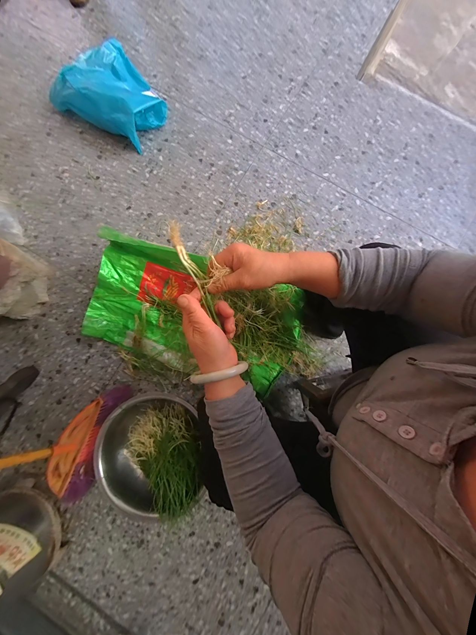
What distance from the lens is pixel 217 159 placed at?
84.5cm

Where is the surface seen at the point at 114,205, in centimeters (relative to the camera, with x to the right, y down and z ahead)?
(-46.4, -42.2, 83.7)

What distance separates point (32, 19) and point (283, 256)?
67.57 inches

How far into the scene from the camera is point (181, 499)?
0.608 metres

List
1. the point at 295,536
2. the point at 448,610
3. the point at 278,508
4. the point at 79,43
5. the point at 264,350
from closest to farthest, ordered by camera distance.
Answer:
the point at 448,610 < the point at 295,536 < the point at 278,508 < the point at 264,350 < the point at 79,43

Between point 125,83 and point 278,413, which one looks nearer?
point 278,413

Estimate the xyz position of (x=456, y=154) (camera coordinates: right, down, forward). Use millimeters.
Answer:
(816, -610, 832)

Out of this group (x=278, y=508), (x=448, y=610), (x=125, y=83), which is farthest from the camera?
(x=125, y=83)

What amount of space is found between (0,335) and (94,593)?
2.860 feet

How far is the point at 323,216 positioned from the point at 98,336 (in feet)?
2.902

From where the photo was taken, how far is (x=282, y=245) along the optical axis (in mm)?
788

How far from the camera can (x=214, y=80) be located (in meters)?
0.903

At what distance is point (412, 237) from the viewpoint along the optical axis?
0.785 m

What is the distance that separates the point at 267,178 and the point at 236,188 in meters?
0.122

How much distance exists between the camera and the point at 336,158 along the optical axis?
0.825 meters

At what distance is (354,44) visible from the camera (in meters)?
0.911

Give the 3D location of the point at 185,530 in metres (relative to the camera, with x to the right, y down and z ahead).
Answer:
(-0.164, 0.668, 0.696)

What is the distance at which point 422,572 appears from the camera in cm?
14.7

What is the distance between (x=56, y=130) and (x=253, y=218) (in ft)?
2.874

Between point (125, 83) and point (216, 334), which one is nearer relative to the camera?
point (216, 334)

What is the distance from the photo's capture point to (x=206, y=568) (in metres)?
0.682

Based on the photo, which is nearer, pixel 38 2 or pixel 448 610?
pixel 448 610

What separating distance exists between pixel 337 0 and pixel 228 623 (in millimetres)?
2351
